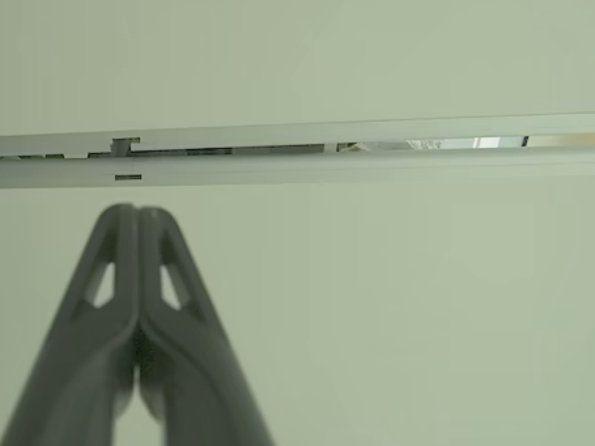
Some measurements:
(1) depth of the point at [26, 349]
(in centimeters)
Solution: 89.8 cm.
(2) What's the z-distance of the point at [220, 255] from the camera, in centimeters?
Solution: 88.4 cm.
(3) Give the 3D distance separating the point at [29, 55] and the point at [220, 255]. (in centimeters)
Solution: 36.9 cm.
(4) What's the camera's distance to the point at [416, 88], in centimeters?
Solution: 81.1 cm.
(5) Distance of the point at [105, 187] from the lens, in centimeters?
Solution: 79.8 cm.
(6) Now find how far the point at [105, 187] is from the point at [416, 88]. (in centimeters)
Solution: 39.5 cm.
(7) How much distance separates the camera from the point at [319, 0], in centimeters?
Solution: 73.6 cm.
